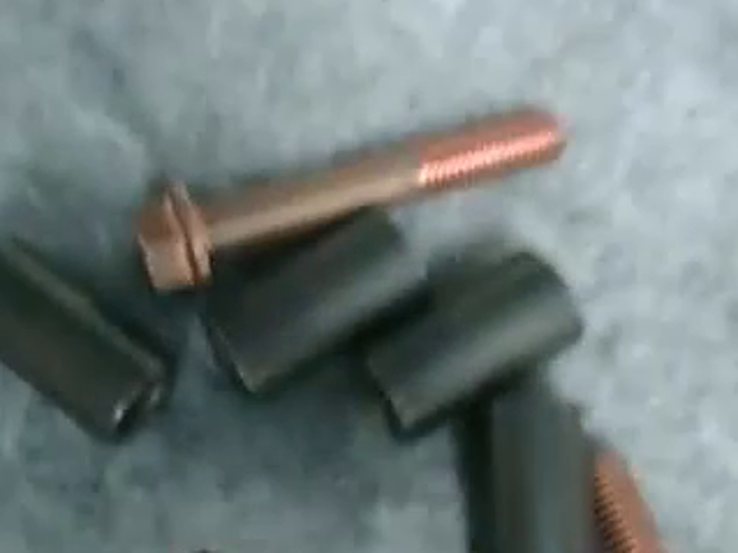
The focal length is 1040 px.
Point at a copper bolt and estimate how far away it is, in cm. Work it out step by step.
Pixel: (179, 230)
Edges: (139, 245), (563, 138)
Size in the image = sqrt((563 - 139)^2 + (245 - 138)^2) = 437 px
True size: about 7.3 cm
Distance = focal length * true size / size in the image = 1040 * 7.3 / 437 = 17.4 cm
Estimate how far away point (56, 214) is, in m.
0.173
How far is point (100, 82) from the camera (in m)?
0.178
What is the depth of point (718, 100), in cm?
18.4
